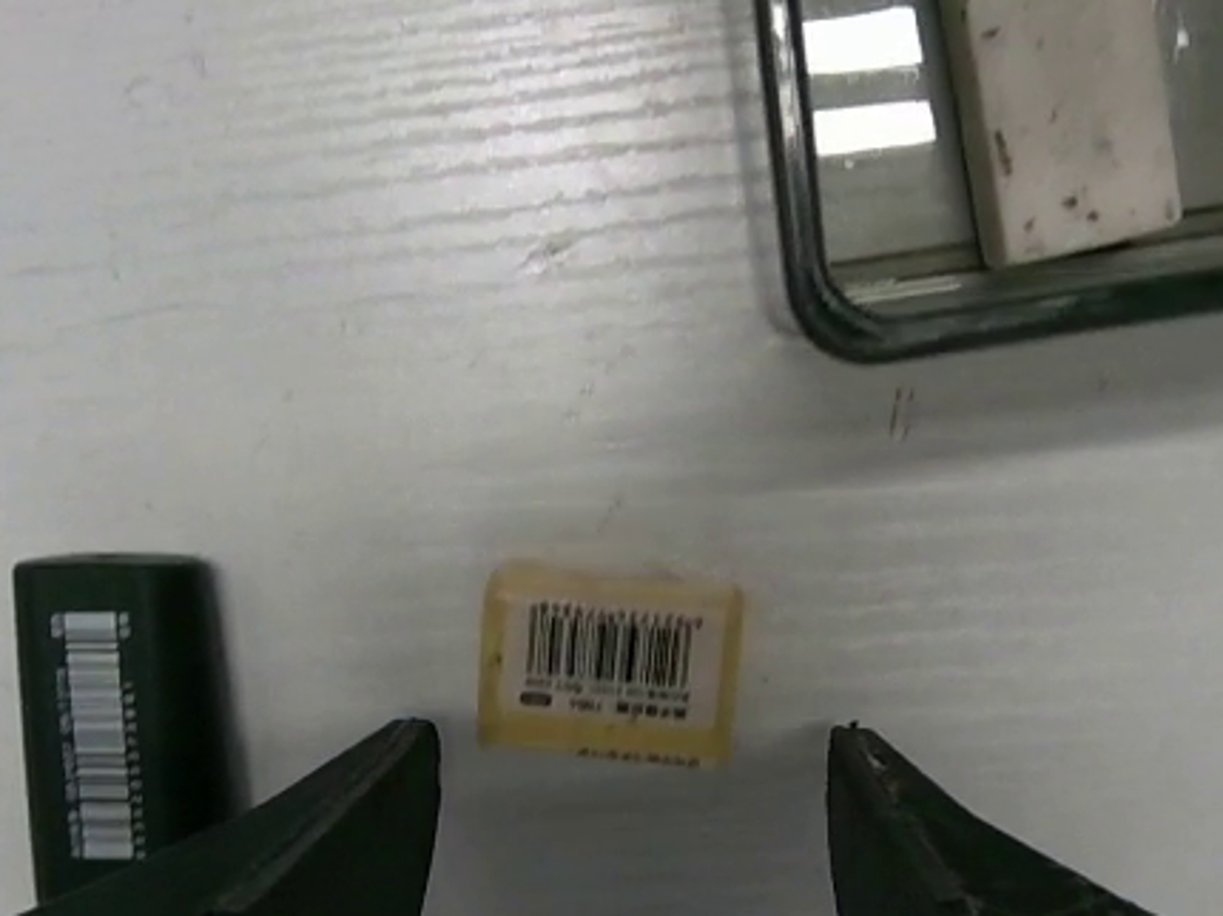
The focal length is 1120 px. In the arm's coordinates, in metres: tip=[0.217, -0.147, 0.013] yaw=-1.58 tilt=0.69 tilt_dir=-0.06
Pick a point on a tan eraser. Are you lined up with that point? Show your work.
Tan eraser: at (610, 667)
Spot straight below the gripper: (626, 750)
Offset right in the image ≈ -0.002 m
Offset up in the image ≈ 0.013 m
Image right, in the arm's axes = (cos(yaw), sin(yaw)) = (cos(-1.58), sin(-1.58)) = (-0.009, -1.000)
Image up, in the arm's axes = (-sin(yaw), cos(yaw)) = (1.000, -0.009)
Move = offset right * image right + offset up * image up = -0.002 * (-0.009, -1.000) + 0.013 * (1.000, -0.009) = (0.013, 0.002) m
Target = tip + move = (0.217, -0.147) + (0.013, 0.002) = (0.230, -0.145) m
Distance to move = sqrt(0.013^2 + 0.002^2) = 0.013 m
Lined up (within 0.02 m)? 0.013 < 0.02, so yes
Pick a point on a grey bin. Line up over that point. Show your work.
Grey bin: at (1059, 297)
Spot straight below the gripper: (626, 750)
Offset right in the image ≈ 0.054 m
Offset up in the image ≈ 0.059 m
Image right, in the arm's axes = (cos(yaw), sin(yaw)) = (cos(-1.58), sin(-1.58)) = (-0.009, -1.000)
Image up, in the arm's axes = (-sin(yaw), cos(yaw)) = (1.000, -0.009)
Move = offset right * image right + offset up * image up = 0.054 * (-0.009, -1.000) + 0.059 * (1.000, -0.009) = (0.059, -0.055) m
Target = tip + move = (0.217, -0.147) + (0.059, -0.055) = (0.276, -0.202) m
Distance to move = sqrt(0.059^2 + (-0.055)^2) = 0.081 m
Lined up to begin with (within 0.02 m)? 0.081 >= 0.02, so no
